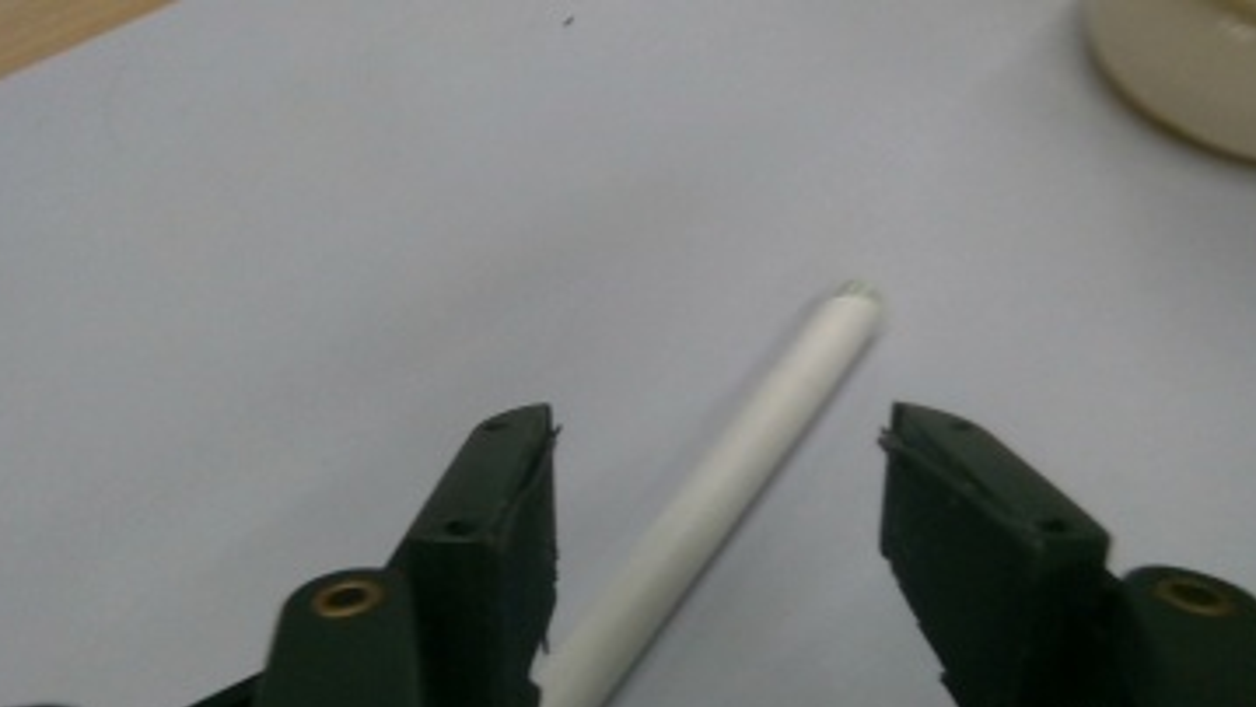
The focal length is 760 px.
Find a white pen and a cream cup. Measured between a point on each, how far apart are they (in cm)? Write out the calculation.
White pen: pixel (725, 481), depth ≈ 14.9 cm
Cream cup: pixel (1250, 78), depth ≈ 16.5 cm
Offset in the image plane ≈ 14.5 cm
Depth offset = 16.5 - 14.9 = 1.6 cm
Distance = √(offset in the image plane² + depth offset²) = √(14.5² + 1.6²) = 14.6 cm
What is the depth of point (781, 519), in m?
0.156
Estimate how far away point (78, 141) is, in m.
0.224
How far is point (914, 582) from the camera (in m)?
0.092
